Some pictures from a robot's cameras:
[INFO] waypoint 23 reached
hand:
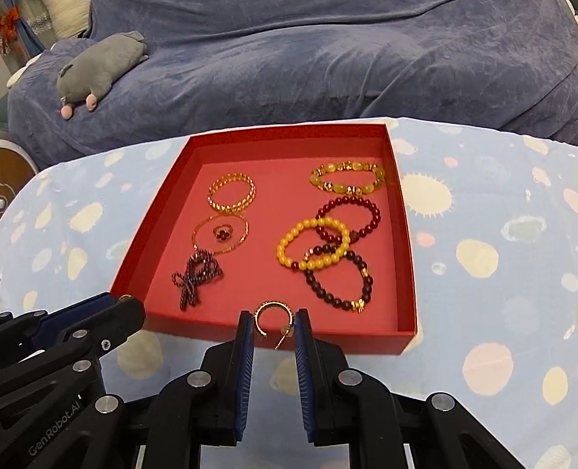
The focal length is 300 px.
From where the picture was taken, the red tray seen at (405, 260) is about 21.9 cm away.
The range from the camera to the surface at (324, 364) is 8.7 cm.
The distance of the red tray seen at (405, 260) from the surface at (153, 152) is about 41.6 cm.
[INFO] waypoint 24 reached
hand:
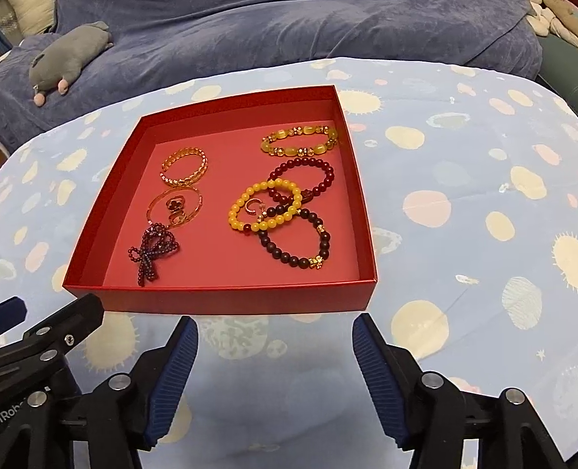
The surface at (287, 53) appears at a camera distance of 78.9 cm.
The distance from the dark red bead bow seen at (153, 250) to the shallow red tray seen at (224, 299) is 10.6 cm.
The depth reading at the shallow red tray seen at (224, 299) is 19.9 cm.
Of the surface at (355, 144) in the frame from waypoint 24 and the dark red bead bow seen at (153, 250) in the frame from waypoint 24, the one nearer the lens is the dark red bead bow seen at (153, 250) in the frame from waypoint 24.
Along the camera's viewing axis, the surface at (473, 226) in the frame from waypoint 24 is 24.4 cm out.
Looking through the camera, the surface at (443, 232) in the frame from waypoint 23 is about 27.5 cm away.
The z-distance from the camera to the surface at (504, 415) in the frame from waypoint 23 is 16.0 cm.
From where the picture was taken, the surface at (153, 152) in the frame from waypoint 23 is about 44.9 cm away.
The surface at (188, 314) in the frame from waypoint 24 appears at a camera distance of 22.6 cm.
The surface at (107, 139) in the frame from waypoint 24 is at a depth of 41.5 cm.
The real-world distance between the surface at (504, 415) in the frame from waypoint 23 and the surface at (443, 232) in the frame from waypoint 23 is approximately 18.3 cm.
